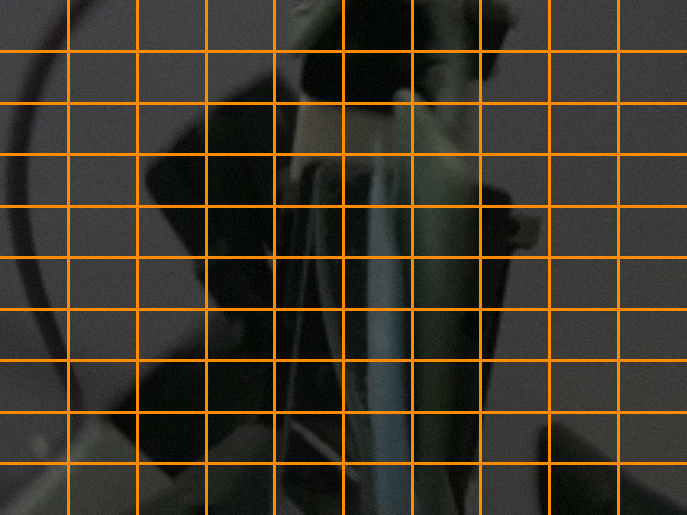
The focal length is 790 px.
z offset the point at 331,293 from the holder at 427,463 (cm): 7.2
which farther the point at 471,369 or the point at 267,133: point at 267,133
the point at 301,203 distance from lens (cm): 22.9
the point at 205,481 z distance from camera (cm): 11.0
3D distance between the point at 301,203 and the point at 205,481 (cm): 12.8
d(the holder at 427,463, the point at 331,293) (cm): 7.9
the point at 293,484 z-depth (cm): 22.4
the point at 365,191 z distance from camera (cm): 21.6
